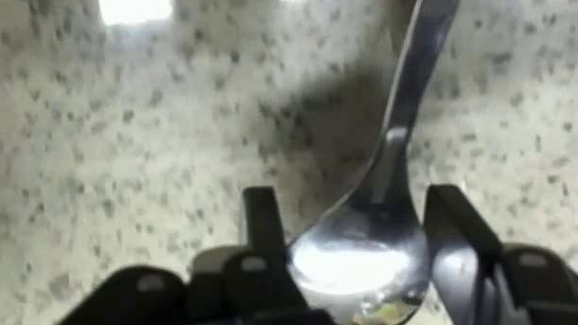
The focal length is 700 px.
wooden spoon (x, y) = No wooden spoon in this image.
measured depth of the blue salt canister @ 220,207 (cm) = No blue salt canister visible.
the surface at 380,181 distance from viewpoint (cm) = 16.8
